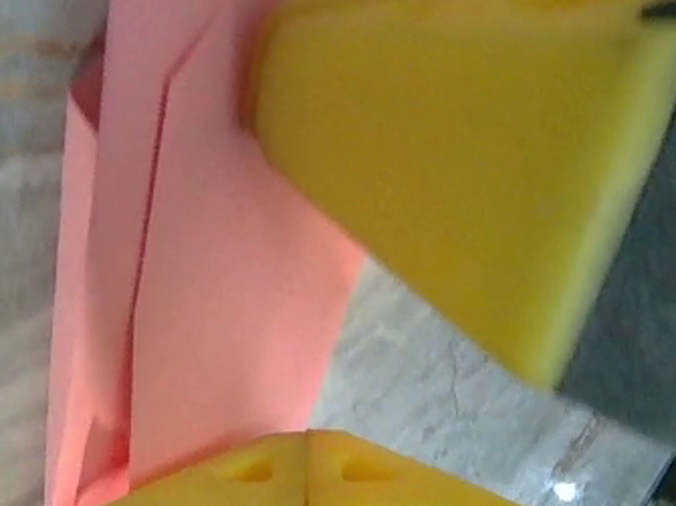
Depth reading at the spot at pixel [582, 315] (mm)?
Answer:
70
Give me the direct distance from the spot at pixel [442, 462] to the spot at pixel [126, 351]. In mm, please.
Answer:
93
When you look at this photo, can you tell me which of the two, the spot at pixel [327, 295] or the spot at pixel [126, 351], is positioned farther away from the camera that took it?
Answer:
spot at pixel [327, 295]
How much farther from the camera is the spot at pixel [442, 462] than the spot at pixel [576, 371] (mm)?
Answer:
90
